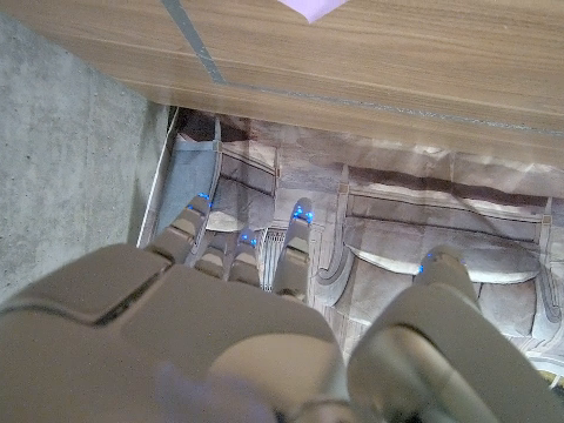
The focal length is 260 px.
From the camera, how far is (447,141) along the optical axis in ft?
2.006

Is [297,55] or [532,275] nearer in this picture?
[297,55]

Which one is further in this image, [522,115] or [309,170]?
[309,170]

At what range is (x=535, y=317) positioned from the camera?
720 mm

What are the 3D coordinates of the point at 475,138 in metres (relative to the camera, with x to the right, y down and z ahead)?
(0.386, -0.135, 0.542)

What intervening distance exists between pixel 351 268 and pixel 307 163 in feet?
0.925

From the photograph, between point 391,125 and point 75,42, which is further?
point 391,125

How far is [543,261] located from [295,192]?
67.8cm

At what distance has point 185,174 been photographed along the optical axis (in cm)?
65.3

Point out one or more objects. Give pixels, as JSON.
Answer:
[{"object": "sticker", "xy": [311, 8]}]

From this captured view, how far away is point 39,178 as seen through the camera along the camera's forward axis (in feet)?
1.250

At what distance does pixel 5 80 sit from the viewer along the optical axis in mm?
317

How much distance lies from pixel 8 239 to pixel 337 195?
62.5 centimetres

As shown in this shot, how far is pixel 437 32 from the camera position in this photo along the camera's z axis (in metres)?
0.222

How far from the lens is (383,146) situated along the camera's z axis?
0.689m

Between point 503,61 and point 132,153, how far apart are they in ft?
2.270

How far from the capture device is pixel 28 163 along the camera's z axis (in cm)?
36.2

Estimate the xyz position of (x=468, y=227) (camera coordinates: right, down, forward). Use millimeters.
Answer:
(477, 39, 688)
